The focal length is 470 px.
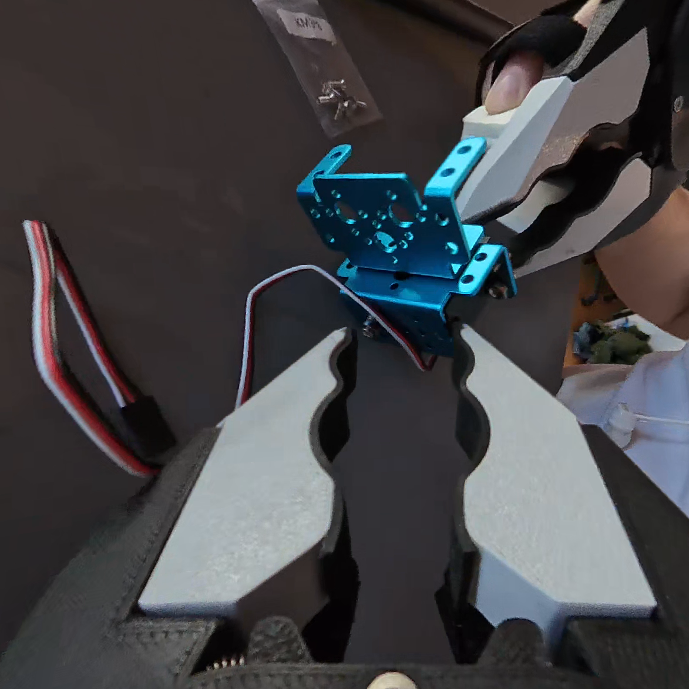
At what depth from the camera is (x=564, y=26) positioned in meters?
0.176

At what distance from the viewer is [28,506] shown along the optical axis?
0.112 meters

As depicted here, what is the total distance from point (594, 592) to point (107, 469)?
111 mm

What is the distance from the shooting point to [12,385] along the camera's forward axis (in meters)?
0.117

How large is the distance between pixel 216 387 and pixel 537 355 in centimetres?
19.1

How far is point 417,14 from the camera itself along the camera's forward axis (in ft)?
0.884

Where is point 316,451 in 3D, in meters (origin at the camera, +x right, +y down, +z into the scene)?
(-0.004, 0.021, 0.089)

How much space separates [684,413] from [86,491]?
236 mm

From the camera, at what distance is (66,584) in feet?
0.230

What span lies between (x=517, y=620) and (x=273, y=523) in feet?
0.127

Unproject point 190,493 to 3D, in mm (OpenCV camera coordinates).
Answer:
(-25, 26, 83)

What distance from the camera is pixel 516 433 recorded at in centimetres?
8.7

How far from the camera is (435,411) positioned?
0.197 metres

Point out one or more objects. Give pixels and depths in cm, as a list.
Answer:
- black plug [143,420]: 12.8 cm
- blue metal bracket [380,231]: 14.7 cm
- dark table [27,115]: 13.6 cm

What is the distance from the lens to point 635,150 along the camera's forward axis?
0.657ft
